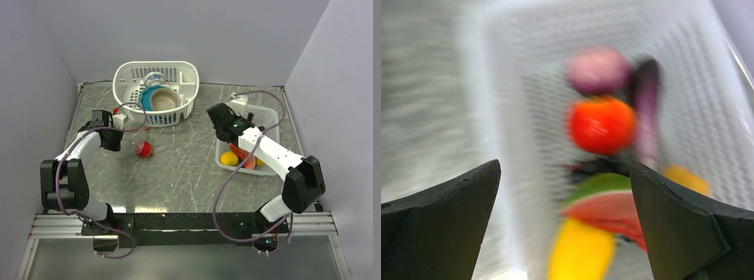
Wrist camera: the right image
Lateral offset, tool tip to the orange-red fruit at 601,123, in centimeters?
About 3.8 centimeters to the right.
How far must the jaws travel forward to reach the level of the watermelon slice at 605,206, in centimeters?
About 1.3 centimeters along the axis.
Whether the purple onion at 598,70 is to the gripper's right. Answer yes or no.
Yes.
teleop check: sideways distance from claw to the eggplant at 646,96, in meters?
0.097 meters to the right, roughly.
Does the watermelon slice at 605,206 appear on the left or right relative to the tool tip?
Right, that's it.
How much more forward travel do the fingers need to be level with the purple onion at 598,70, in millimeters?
153 millimeters forward.
